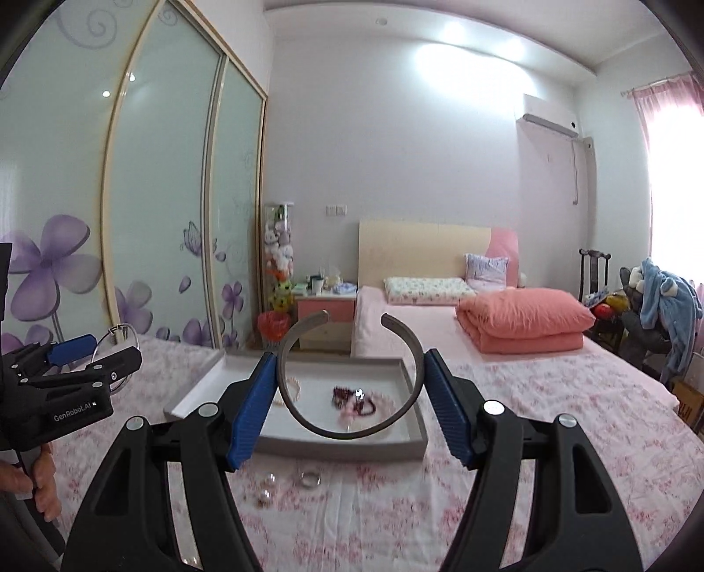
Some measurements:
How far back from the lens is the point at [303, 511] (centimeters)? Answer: around 18.5 cm
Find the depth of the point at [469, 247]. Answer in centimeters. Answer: around 215.7 cm
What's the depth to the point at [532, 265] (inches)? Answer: around 87.6 in
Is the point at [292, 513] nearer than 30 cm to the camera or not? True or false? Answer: true
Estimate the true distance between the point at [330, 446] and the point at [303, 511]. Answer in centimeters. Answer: around 7.8 cm
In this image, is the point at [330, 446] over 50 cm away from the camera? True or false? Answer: false
